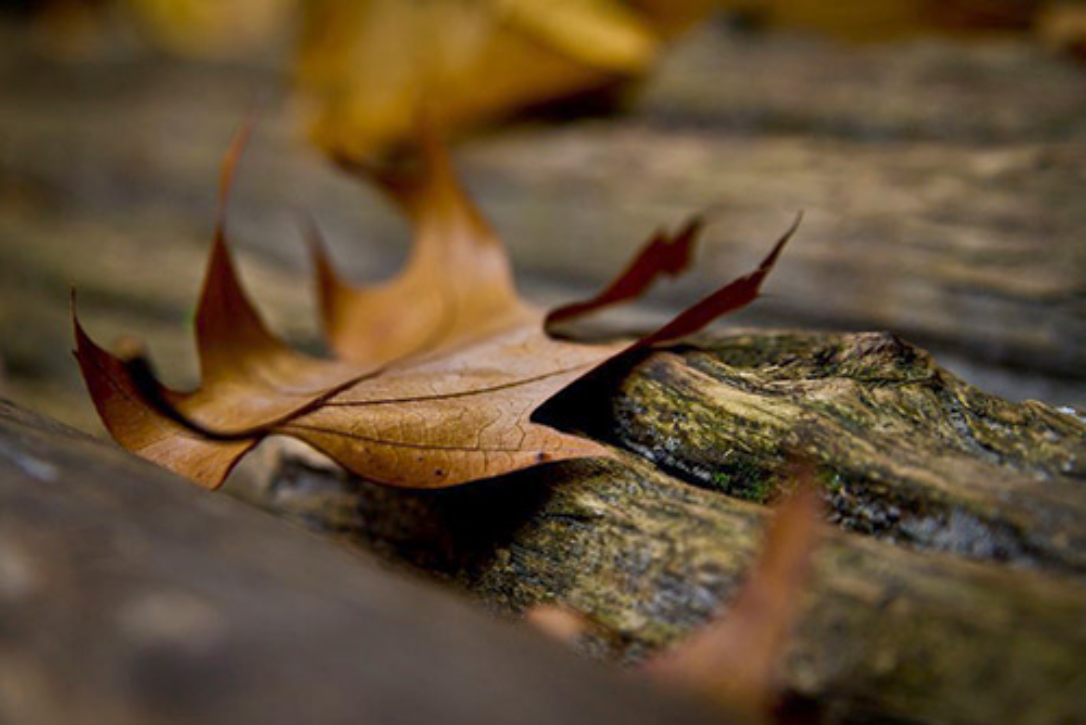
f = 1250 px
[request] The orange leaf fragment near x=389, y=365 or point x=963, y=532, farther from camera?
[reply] The orange leaf fragment near x=389, y=365 sits farther back.
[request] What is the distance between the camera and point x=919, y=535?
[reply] Approximately 168 mm.
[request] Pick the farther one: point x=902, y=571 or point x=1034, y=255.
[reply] Point x=1034, y=255 is more distant.
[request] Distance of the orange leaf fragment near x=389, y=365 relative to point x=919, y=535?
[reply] 95 mm
